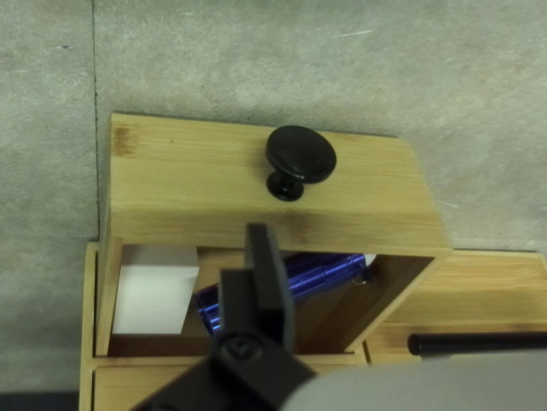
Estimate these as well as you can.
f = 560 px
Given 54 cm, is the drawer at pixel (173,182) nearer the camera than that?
Yes.

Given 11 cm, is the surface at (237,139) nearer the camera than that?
No.

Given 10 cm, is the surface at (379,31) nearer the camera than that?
No.

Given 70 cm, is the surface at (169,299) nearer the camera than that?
Yes.

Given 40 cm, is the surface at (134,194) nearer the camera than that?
Yes.

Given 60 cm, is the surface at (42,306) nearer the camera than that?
Yes.

